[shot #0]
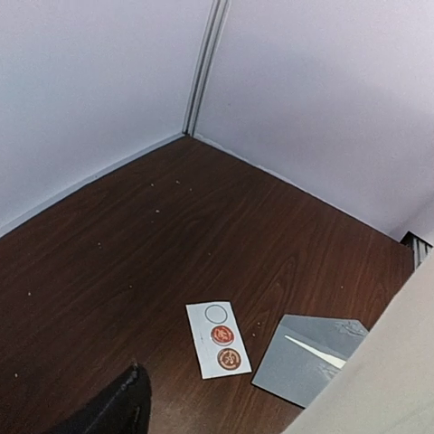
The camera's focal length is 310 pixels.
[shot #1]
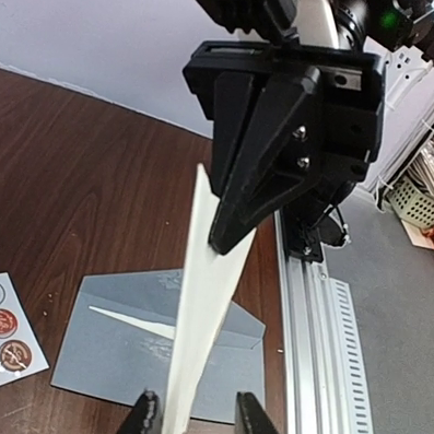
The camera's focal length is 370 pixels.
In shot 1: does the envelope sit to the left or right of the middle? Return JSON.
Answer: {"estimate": "left"}
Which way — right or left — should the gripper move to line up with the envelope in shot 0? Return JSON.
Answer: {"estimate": "right"}
